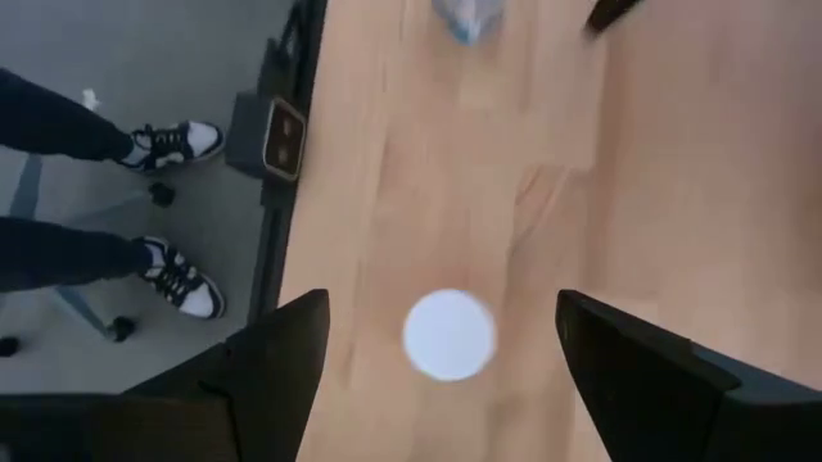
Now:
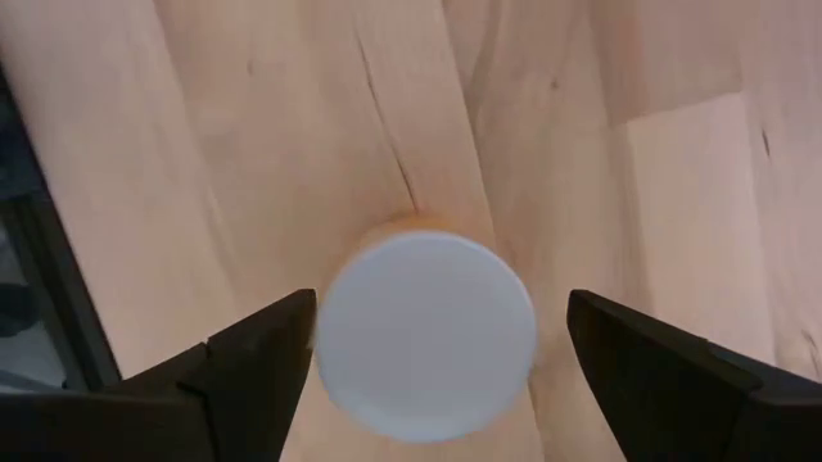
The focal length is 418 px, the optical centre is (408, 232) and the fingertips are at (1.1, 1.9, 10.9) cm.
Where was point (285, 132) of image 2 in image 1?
[416, 228]
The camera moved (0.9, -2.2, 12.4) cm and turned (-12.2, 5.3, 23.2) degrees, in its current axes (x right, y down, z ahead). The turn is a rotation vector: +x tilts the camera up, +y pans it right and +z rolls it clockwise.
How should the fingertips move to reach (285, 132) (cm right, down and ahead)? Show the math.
Match in image 1: (416, 228)
Lens distortion: small
Corrected for the turn = (416, 228) rotated by (12.2, -5.3, -23.2) degrees = (357, 145)
Disparity in x = 357 - 285 = 72 px
Pixels from centre = 357 - 408 = -51 px
Depth = (focal length × move right - pixels from centre × move ahead) / disparity = (418 × 0.9 - (-51) × 12.4) / 72 = (376.2 - (-632.4)) / 72 = 1008.6 / 72 = 14.0 cm
Right of the camera = (x - centre x) × depth / focal length = (285 - 408) × 14.0 / 418 = -4.1 cm
Down from the camera = (y - centre y) × depth / focal length = (132 - 232) × 14.0 / 418 = -3.3 cm
From the fingertips = (right, down, depth) - fingertips = (-4.1, -3.3, 14.0) - (1.1, 1.9, 10.9) = (-5.2, -5.2, 3.1) cm
Between the fingers? no
